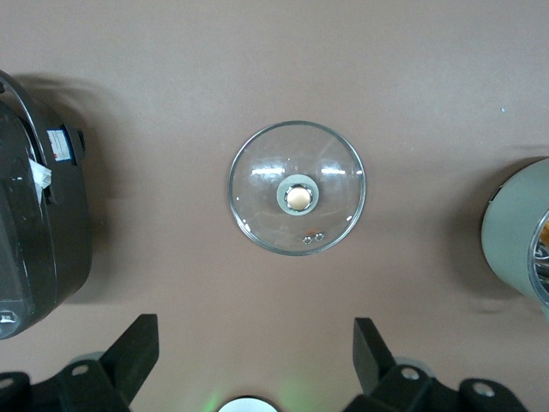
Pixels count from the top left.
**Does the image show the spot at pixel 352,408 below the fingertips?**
yes

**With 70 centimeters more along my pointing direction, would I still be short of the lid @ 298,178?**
no

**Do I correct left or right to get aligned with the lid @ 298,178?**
right

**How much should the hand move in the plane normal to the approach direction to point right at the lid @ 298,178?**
4.4 centimeters right, then 8.0 centimeters up

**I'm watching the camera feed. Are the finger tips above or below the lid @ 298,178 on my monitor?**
below

